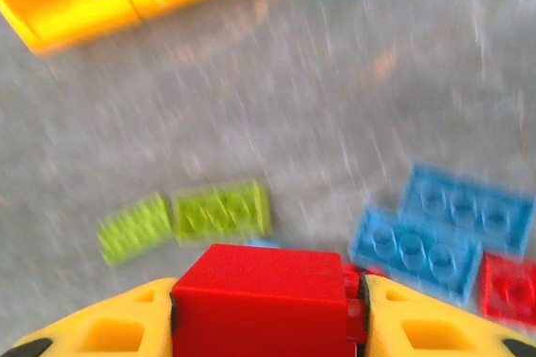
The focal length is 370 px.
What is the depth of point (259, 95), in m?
0.282
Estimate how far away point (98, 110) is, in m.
0.335
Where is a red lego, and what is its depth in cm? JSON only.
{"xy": [261, 322], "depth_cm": 7.6}
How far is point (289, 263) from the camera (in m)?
0.093
